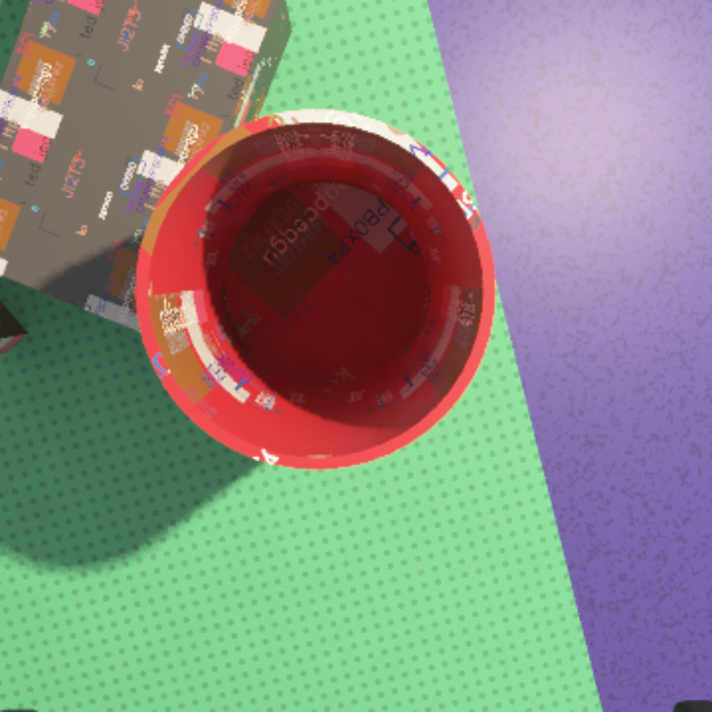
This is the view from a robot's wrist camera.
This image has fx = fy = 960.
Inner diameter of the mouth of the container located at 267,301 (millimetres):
129 mm
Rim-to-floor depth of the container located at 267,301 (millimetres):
220 mm
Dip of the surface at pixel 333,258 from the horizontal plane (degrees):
0°
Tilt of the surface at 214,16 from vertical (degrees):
90°
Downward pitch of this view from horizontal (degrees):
85°
